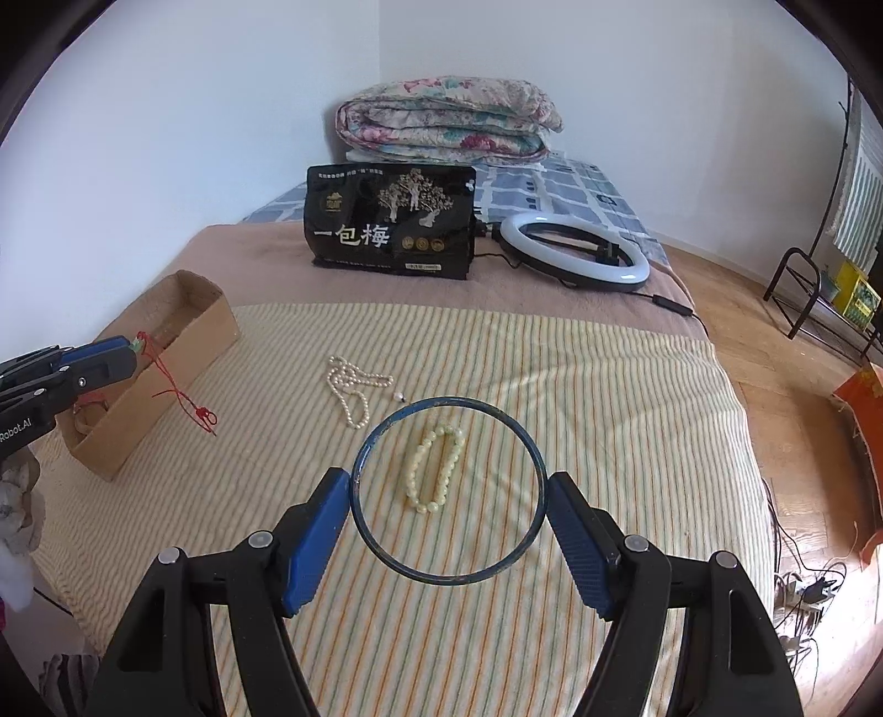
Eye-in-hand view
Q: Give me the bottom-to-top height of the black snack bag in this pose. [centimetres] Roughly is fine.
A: 13 cm.
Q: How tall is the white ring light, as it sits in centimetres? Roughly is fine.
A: 3 cm.
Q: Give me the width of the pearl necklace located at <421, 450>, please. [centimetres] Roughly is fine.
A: 3 cm.
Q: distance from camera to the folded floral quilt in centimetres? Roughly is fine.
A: 85 cm.
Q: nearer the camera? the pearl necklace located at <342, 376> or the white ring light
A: The pearl necklace.
